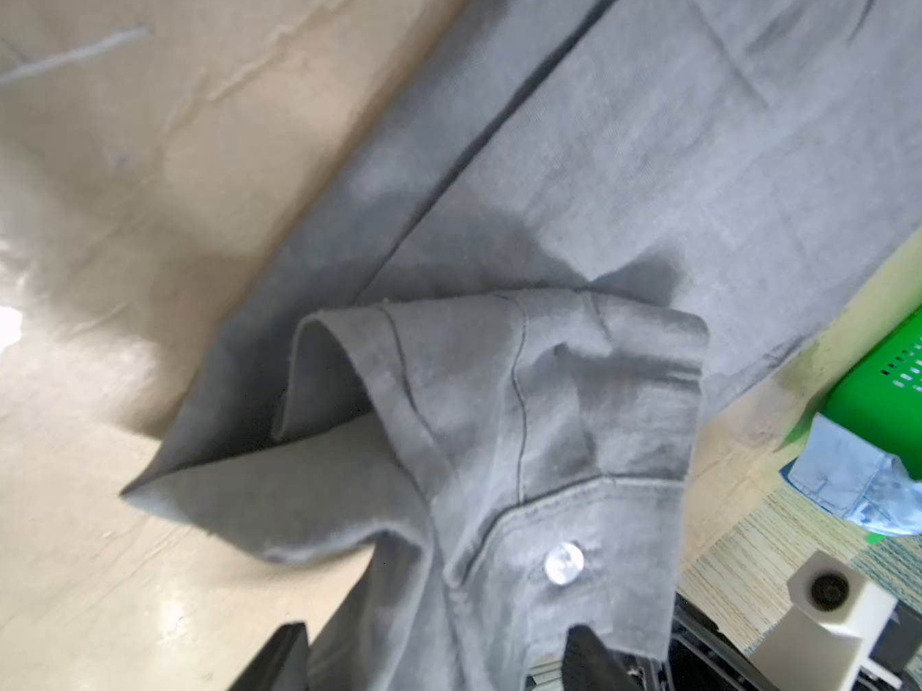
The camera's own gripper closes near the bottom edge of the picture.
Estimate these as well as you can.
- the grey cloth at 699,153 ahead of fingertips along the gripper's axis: 6.8 centimeters
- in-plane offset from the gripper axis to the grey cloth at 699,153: Right by 7.0 centimeters, up by 8.6 centimeters
